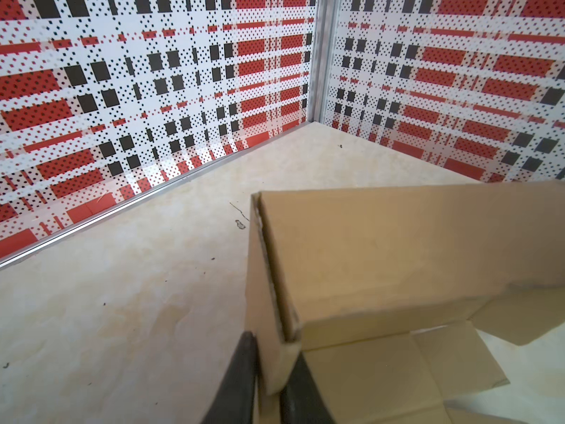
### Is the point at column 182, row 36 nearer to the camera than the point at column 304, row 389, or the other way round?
the point at column 304, row 389

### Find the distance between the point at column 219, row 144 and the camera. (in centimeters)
~51.7 centimeters

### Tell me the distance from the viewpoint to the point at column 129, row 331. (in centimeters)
~23.2 centimeters

